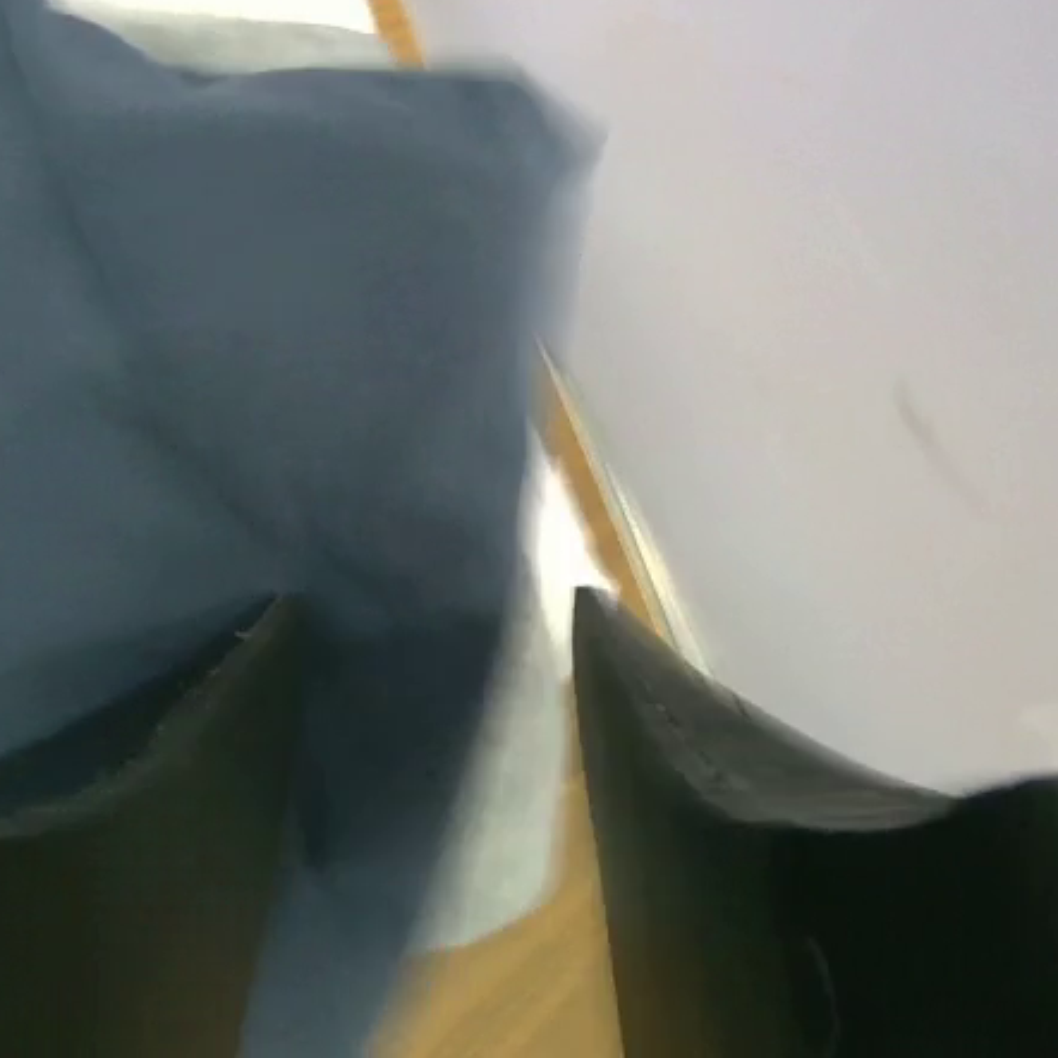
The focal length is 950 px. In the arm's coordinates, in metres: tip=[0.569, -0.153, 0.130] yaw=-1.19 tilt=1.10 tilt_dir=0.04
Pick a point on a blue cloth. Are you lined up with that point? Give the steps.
Blue cloth: at (94, 350)
Spot straight below the gripper: (435, 612)
Error right in the image ≈ -0.049 m
Error up in the image ≈ 0.040 m
Image right, in the arm's axes = (cos(yaw), sin(yaw)) = (cos(-1.19), sin(-1.19)) = (0.372, -0.928)
Image up, in the arm's axes = (-sin(yaw), cos(yaw)) = (0.928, 0.372)
Move = error right * image right + error up * image up = -0.049 * (0.372, -0.928) + 0.040 * (0.928, 0.372) = (0.019, 0.060) m
Target = tip + move = (0.569, -0.153) + (0.019, 0.060) = (0.588, -0.093) m
Distance to move = sqrt(0.019^2 + 0.060^2) = 0.063 m
Lined up (within 0.02 m)? 0.063 >= 0.02, so no
